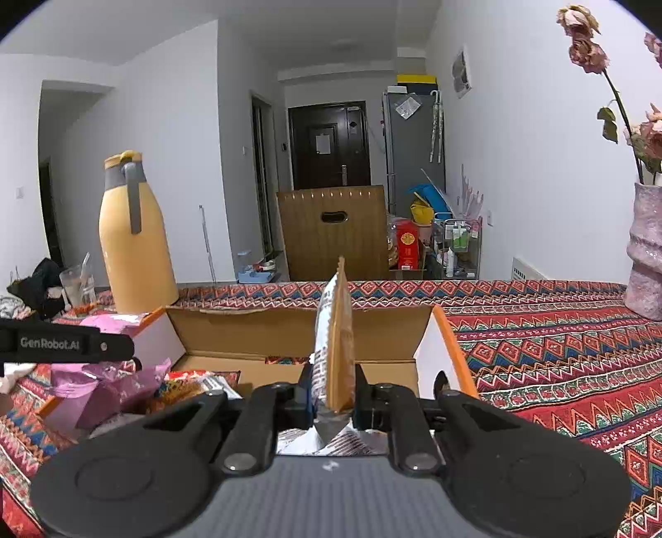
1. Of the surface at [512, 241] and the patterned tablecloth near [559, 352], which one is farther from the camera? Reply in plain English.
That would be the surface at [512, 241].
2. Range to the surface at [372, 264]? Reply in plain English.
I'd say 1.11 metres.
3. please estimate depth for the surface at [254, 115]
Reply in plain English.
Roughly 3.12 metres.
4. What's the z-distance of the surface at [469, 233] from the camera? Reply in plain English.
Close to 1.74 metres.
